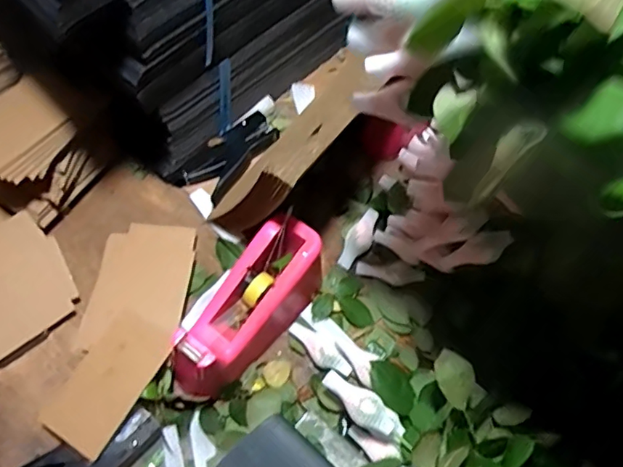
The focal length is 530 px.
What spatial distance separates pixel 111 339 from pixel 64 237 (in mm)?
161

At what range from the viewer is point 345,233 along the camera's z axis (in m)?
0.664

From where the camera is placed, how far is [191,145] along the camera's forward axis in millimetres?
680

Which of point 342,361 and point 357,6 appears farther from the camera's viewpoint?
point 342,361

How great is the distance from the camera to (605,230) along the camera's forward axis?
1.570 feet

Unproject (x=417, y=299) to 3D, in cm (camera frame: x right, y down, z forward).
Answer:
(12.8, 8.0, 64.1)

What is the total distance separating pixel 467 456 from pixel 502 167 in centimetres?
31.4

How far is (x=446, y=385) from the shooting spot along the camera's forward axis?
1.650ft

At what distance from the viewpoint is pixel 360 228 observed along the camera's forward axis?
25.92 inches

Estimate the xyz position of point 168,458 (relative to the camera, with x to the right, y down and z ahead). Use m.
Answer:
(-0.145, 0.229, 0.544)

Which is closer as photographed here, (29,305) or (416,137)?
(29,305)

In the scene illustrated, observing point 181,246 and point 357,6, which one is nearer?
point 357,6

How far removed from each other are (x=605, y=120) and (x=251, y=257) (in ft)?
1.255

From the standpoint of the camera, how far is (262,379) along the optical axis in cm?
57.9

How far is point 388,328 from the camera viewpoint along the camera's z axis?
2.059 feet

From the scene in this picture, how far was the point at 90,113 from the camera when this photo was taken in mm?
635

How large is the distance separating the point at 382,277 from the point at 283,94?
0.311 metres

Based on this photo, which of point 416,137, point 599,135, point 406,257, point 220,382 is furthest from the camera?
point 416,137

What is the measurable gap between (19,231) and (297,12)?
426mm

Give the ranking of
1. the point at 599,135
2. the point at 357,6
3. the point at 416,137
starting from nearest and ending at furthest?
1. the point at 599,135
2. the point at 357,6
3. the point at 416,137

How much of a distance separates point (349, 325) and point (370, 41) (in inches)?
14.23

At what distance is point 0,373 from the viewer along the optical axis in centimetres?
58.0

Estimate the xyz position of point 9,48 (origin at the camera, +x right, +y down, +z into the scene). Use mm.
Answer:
(-360, -220, 638)
